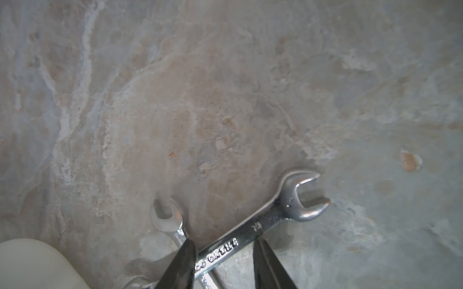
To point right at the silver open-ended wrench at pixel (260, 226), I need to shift 1.9cm right and 1.1cm up.
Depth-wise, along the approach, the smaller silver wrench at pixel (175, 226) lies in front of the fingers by 1.1cm.
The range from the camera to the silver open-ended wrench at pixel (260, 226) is 9.2cm.
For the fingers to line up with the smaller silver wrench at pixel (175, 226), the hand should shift 3.4cm left.
